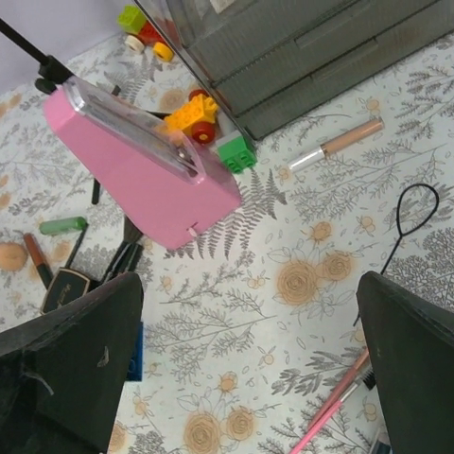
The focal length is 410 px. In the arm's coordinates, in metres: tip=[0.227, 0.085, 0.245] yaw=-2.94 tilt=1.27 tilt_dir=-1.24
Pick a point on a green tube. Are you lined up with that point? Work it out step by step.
Green tube: pixel (71, 224)
Where the gripper would land, going straight down: (363, 343)
Gap right in the picture ≈ -0.354 m
Gap up in the picture ≈ 0.164 m
Picture right, in the arm's axes = (cos(yaw), sin(yaw)) = (cos(-2.94), sin(-2.94)) = (-0.980, -0.200)
Picture up, in the arm's axes = (-sin(yaw), cos(yaw)) = (0.200, -0.980)
Move = gap right × picture right + gap up × picture up = -0.354 × (-0.980, -0.200) + 0.164 × (0.200, -0.980) = (0.380, -0.090) m
Target = tip + move = (0.227, 0.085) + (0.380, -0.090) = (0.607, -0.005) m
Distance to move = √(0.380² + (-0.090)²) = 0.391 m
Lined up (within 0.02 m)? 0.391 ≥ 0.02, so no
